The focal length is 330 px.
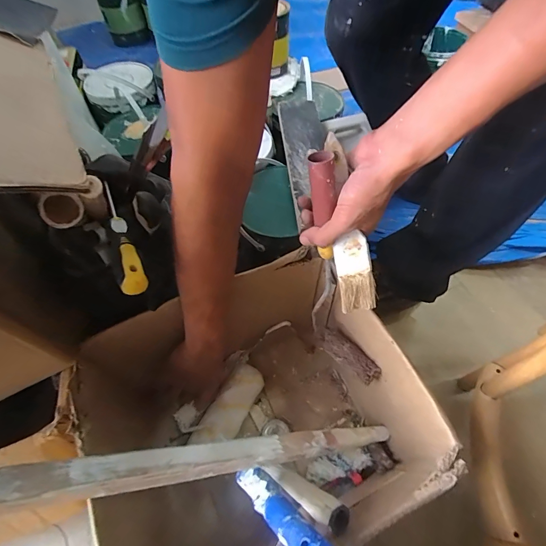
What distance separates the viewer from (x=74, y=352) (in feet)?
1.288

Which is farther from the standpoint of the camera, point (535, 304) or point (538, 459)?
point (535, 304)

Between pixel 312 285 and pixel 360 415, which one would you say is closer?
pixel 312 285

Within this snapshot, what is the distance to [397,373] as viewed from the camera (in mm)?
405

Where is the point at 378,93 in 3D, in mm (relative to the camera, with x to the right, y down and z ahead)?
(160, -271, 497)

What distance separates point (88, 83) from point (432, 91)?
0.924 metres

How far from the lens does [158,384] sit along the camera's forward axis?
50.3 cm

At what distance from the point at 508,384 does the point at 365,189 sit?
315 millimetres

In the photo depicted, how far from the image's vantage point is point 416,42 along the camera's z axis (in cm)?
48.5

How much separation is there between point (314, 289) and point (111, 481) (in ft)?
1.146

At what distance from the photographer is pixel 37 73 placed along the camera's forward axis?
18.98 inches

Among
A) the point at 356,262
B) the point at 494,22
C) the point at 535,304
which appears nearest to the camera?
the point at 494,22

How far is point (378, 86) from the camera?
0.491 m

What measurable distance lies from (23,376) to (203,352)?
0.643 ft

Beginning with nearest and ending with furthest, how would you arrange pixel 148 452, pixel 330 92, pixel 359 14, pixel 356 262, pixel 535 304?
pixel 148 452, pixel 356 262, pixel 359 14, pixel 535 304, pixel 330 92

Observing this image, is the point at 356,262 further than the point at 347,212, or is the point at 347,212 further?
the point at 356,262

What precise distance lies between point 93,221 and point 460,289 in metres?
0.712

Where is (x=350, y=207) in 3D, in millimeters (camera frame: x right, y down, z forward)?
(73, -62, 310)

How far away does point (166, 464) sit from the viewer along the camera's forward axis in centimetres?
29.4

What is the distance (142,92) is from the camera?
835 mm

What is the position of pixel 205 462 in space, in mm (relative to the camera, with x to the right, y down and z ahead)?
(-64, 180, 314)

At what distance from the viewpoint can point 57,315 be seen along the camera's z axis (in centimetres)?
37.5

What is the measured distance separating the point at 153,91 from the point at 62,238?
2.267 feet
